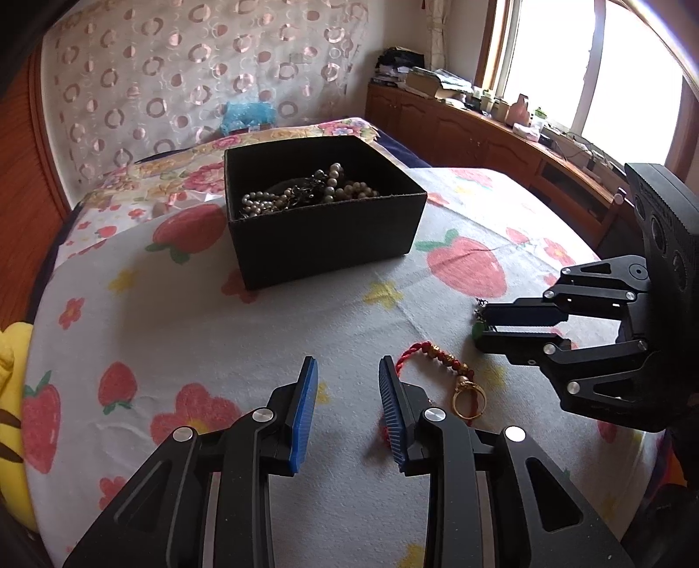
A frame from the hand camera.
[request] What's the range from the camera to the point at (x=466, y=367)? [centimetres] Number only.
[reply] 14.5
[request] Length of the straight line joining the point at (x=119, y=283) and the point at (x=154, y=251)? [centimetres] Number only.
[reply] 4.5
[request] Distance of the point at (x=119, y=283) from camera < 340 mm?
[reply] Yes.
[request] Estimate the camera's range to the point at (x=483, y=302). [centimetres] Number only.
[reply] 18.6
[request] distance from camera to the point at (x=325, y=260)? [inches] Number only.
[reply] 7.0
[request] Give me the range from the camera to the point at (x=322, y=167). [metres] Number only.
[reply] 0.241
